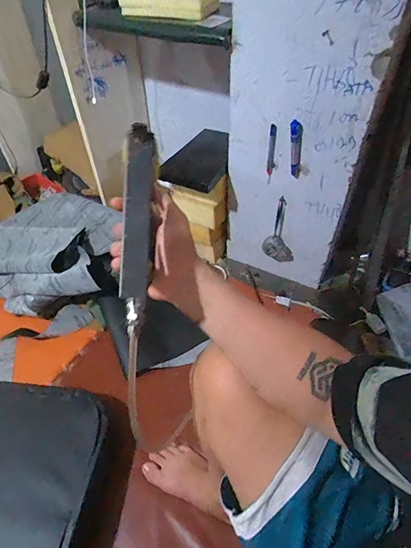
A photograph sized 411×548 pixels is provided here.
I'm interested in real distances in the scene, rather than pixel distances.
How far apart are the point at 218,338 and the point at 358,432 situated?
0.563ft

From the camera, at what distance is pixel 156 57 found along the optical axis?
106.7 centimetres

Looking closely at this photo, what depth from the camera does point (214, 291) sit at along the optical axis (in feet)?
1.37

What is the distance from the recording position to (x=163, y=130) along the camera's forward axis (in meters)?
1.26

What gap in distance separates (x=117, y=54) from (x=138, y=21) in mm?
271

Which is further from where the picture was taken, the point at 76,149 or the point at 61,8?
the point at 76,149

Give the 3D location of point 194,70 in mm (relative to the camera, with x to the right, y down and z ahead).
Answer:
(-31, -572, 1009)

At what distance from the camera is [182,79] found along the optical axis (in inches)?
41.96

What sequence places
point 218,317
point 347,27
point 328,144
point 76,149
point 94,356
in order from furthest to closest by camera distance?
point 76,149, point 94,356, point 328,144, point 347,27, point 218,317

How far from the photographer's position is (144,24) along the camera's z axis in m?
0.82

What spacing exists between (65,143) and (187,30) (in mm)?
690

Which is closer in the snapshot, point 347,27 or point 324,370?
point 324,370

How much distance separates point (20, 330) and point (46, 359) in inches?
4.64

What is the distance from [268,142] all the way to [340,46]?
24.4cm

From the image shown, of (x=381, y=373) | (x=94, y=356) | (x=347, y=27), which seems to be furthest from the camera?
(x=94, y=356)

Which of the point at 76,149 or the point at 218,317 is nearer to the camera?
the point at 218,317

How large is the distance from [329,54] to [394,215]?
19.71 inches

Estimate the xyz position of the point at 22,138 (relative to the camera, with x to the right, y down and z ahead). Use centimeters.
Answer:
(-68.2, -50.6, 134.0)

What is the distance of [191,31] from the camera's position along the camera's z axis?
77.9 cm

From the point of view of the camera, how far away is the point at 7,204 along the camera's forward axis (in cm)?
132.0

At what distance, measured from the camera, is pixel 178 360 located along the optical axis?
3.096 feet

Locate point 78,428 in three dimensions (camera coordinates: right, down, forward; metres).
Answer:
(-0.262, 0.317, 0.738)

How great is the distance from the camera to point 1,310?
42.18 inches
